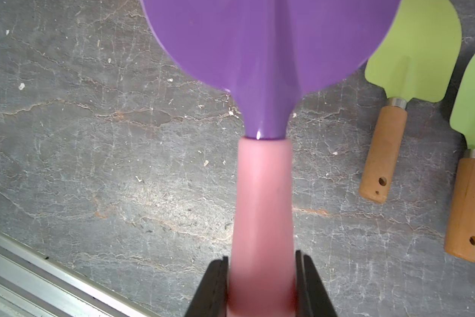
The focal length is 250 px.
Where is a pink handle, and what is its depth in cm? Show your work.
Position in the image: (262, 278)
Opposite edges: (231, 253), (293, 255)
Size in pixels = √((293 - 231)² + (255 - 253)²) = 62 px
Real size ≈ 2.0 cm
Depth = focal length × real size / size in pixels = 250 × 2.0 / 62 = 8.1 cm
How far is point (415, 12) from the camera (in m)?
0.240
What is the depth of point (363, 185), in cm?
22.0
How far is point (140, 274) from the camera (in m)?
0.272
